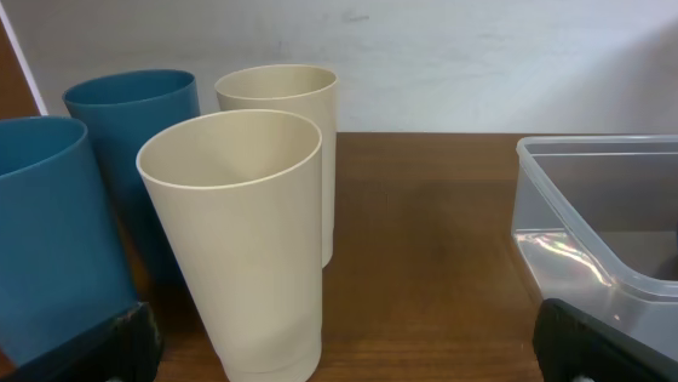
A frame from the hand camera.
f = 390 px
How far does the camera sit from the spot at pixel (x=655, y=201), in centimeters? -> around 37.0 centimeters
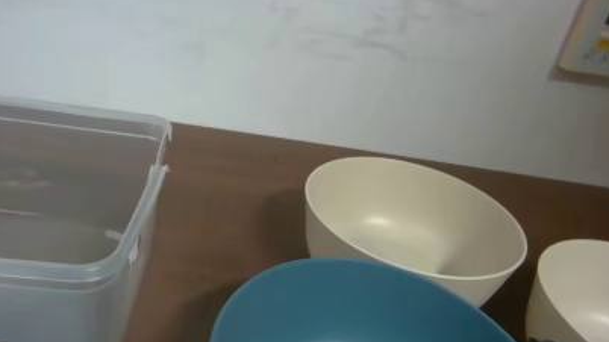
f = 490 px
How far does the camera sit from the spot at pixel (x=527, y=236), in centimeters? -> around 51.7 centimeters
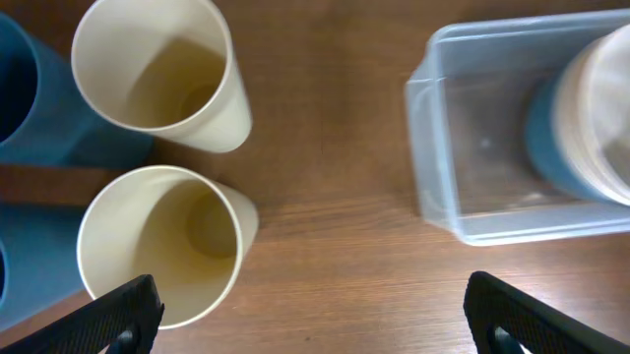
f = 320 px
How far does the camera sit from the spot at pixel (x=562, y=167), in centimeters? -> around 30.1 centimeters
